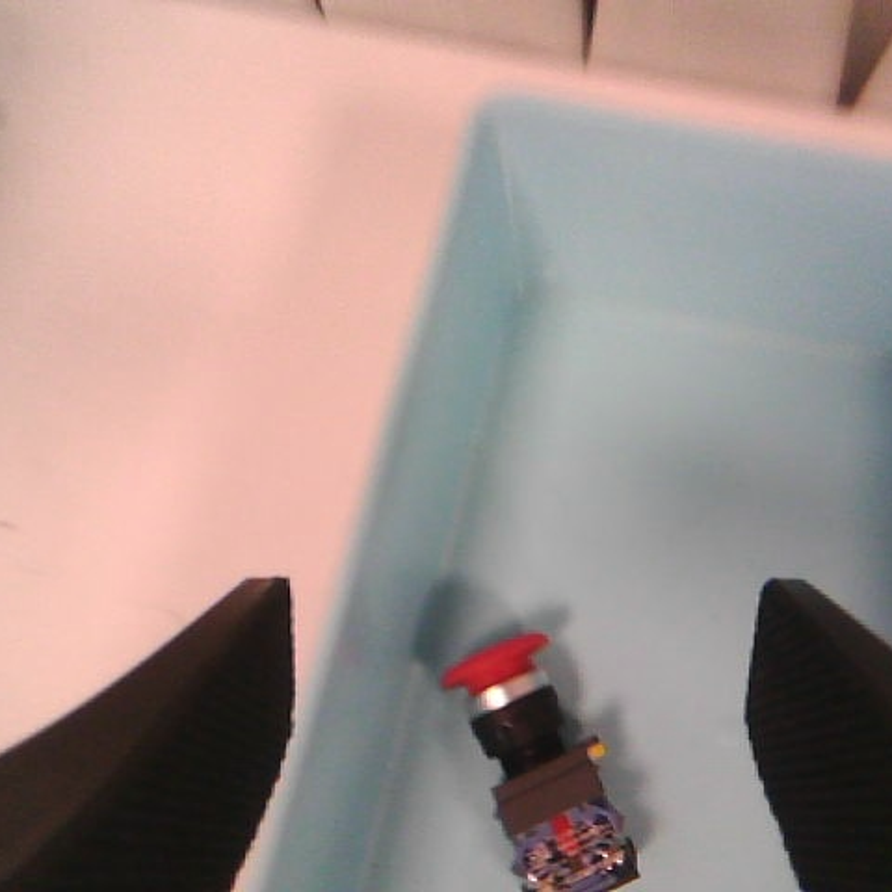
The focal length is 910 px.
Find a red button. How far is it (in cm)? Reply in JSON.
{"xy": [500, 660], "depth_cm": 28.8}
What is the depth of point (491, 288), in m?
0.326
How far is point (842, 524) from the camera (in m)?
0.344
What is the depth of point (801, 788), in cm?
10.0
